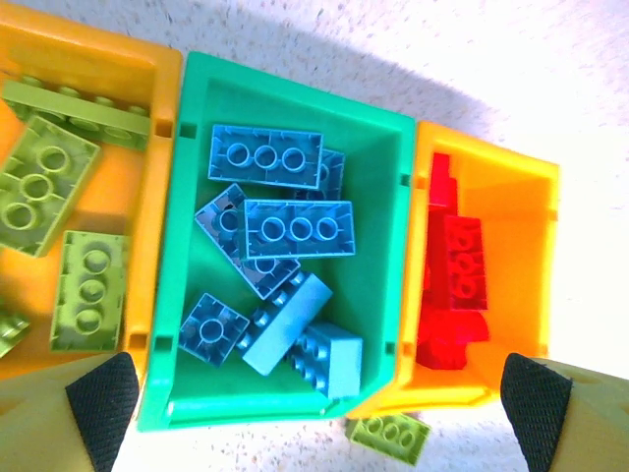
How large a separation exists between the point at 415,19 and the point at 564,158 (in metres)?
0.20

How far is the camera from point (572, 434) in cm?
7.0

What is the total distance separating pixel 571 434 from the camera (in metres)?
0.07

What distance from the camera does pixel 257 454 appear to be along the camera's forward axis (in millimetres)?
252

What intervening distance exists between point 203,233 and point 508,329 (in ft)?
0.71

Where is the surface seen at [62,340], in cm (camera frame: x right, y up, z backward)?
(-13.2, -5.5, -19.8)

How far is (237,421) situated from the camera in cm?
21.1

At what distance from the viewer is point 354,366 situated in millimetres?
203

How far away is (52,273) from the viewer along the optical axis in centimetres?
20.5

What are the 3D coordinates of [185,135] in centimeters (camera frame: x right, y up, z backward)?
(-5.5, 4.3, -16.2)

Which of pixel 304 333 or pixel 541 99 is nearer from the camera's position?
pixel 304 333

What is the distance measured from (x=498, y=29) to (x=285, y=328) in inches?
12.65

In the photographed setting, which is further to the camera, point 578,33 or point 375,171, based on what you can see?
point 578,33

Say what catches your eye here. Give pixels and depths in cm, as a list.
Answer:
- green bin (385, 211): 20.7 cm
- orange bin (522, 244): 26.3 cm

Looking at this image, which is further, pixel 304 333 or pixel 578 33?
pixel 578 33

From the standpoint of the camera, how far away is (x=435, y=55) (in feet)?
1.02

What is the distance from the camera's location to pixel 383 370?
19.7cm

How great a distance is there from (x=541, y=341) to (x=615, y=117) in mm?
305
